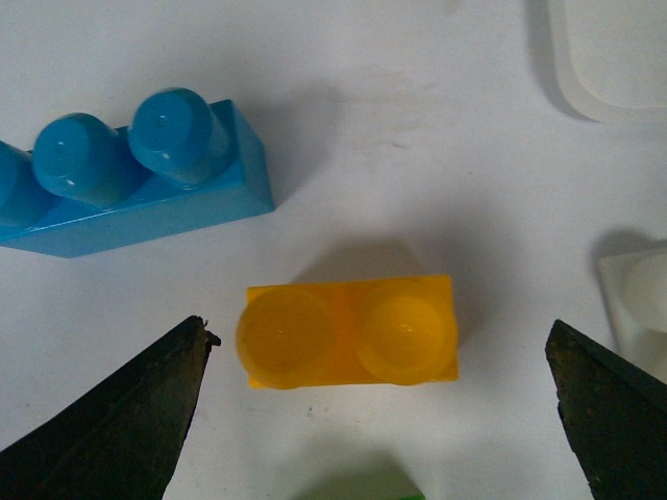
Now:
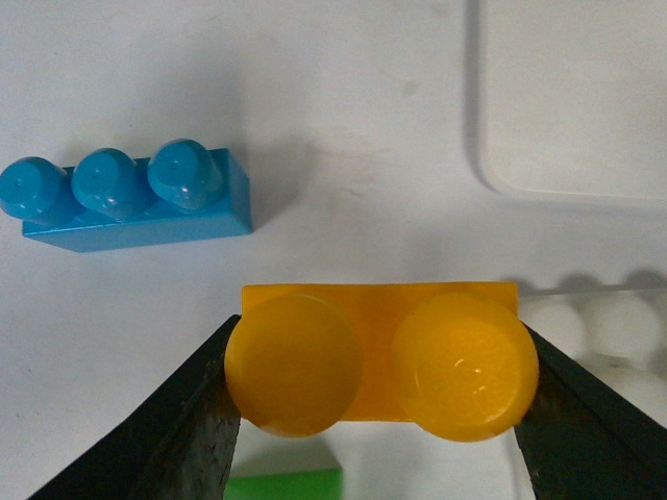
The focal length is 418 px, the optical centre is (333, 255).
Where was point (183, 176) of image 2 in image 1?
[175, 135]
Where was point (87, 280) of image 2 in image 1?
[83, 290]
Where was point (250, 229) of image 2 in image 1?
[271, 206]
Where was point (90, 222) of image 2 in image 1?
[68, 216]
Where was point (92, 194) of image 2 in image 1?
[58, 175]
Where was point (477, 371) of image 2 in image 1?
moved
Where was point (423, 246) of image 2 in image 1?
[494, 201]
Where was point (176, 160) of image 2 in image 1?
[163, 115]
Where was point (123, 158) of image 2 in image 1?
[96, 125]
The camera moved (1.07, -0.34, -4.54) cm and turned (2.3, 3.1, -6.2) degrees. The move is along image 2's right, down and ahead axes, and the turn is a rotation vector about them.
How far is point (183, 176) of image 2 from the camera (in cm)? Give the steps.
Match in image 1: (175, 135)
Lens distortion: small
Corrected for the turn = (175, 135) rotated by (-2.3, -3.1, 6.2) degrees = (164, 133)
Shift in y = 133 - 176 = -43 px
Pixels from centre = 133 - 255 = -122 px
Depth = (focal length · move down - pixels from centre · move ahead) / shift = (418 · (-0.34) - (-122) · (-4.54)) / (-43) = (-142.12 - 553.88) / (-43) = -696 / (-43) = 16.2 cm
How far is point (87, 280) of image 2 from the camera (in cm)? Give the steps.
Match in image 1: (83, 290)
Lens distortion: small
Corrected for the turn = (83, 290) rotated by (-2.3, -3.1, 6.2) degrees = (47, 279)
Shift in x = 47 - 87 = -40 px
Pixels from centre = 47 - 333 = -286 px
Depth = (focal length · move right - pixels from centre · move ahead) / shift = (418 · 1.07 - (-286) · (-4.54)) / (-40) = (447.26 - 1298.44) / (-40) = -851.18 / (-40) = 21.3 cm
